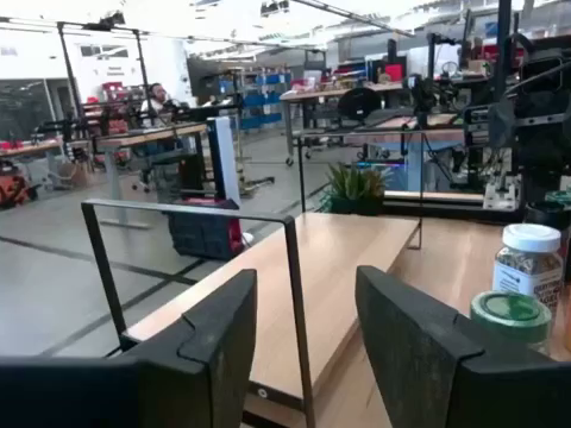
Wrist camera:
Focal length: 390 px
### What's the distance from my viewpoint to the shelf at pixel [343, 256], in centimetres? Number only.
48.6

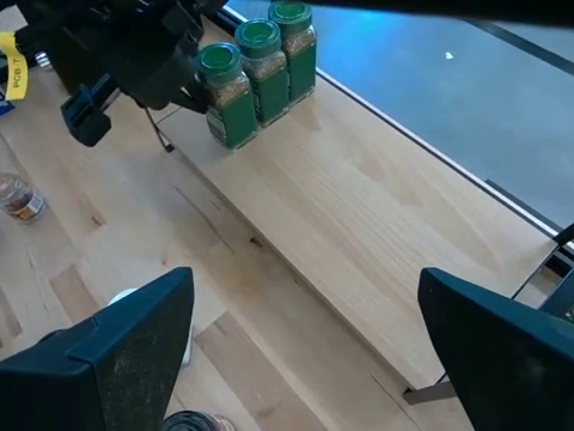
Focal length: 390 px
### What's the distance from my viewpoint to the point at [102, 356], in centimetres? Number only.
6.0

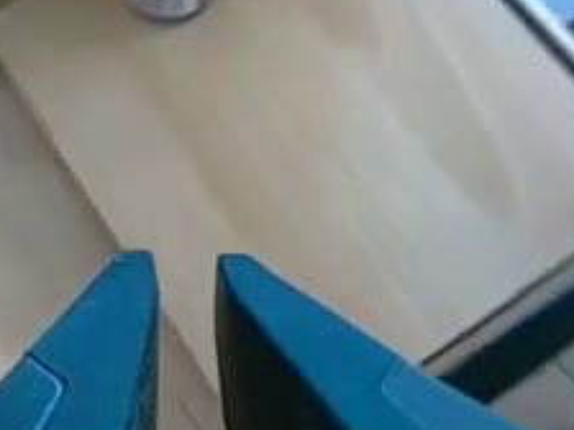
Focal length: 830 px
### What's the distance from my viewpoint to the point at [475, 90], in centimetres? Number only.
36.6

